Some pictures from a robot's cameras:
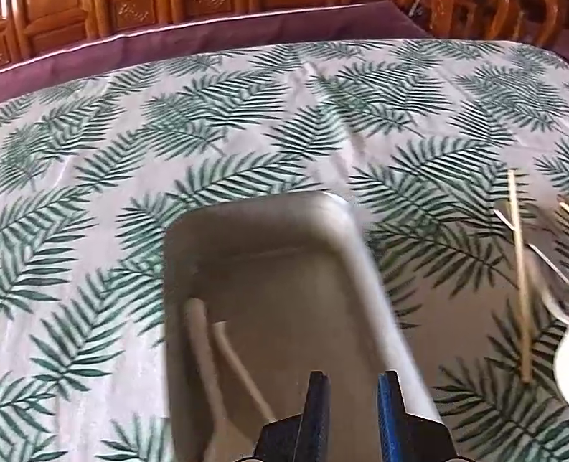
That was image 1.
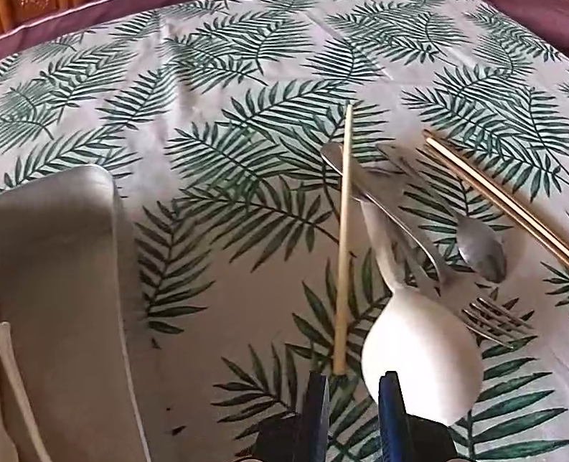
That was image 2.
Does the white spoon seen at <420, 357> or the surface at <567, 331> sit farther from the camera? The surface at <567, 331>
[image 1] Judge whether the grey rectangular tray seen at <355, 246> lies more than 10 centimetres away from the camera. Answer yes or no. Yes
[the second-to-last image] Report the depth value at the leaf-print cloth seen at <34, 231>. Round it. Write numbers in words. Thirty-seven centimetres
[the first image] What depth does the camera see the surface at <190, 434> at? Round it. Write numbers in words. Twenty-one centimetres
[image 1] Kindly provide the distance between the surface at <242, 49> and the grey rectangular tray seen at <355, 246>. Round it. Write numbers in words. Forty-seven centimetres
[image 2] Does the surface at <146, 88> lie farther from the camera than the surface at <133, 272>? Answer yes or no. Yes
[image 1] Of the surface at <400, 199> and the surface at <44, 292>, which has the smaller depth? The surface at <44, 292>
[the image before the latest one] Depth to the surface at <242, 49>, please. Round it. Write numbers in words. Sixty-four centimetres
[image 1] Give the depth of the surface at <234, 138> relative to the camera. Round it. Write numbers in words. Forty-five centimetres
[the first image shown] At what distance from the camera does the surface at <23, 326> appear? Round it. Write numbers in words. Twenty-nine centimetres
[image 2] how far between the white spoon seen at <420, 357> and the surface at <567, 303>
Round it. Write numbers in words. Thirteen centimetres
